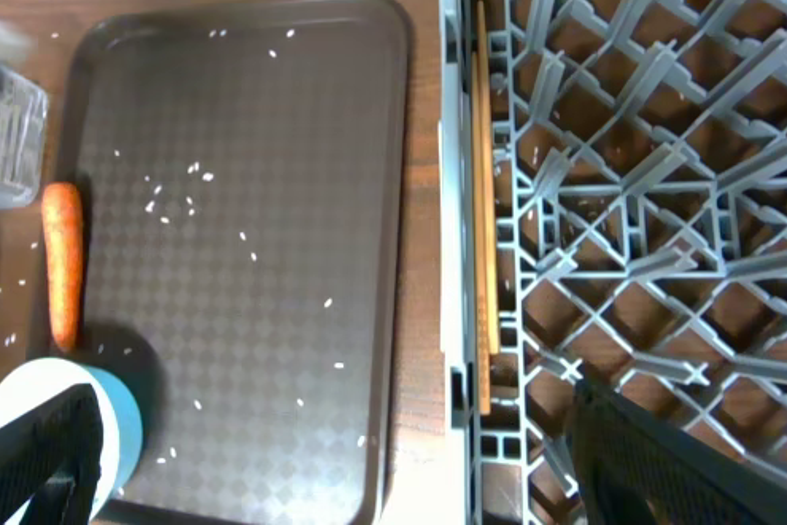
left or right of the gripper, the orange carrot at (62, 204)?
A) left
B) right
A) left
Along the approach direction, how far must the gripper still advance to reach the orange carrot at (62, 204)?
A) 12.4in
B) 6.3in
A) 12.4in
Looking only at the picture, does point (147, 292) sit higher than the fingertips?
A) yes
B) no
A) yes
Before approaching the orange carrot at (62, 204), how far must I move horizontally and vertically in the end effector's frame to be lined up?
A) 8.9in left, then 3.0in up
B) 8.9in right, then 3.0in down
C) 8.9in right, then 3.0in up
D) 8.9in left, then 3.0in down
D) 8.9in left, then 3.0in down
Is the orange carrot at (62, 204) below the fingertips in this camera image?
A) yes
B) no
B) no
